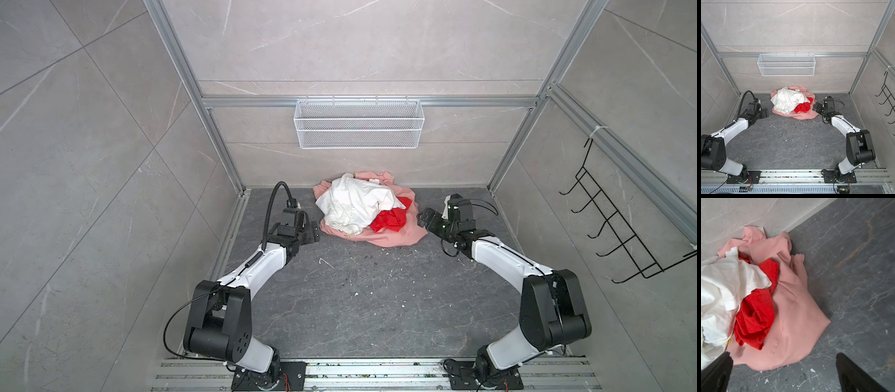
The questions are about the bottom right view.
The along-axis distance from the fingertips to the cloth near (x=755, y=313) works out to 0.122 m.
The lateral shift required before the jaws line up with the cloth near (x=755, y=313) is 0.056 m to the left.
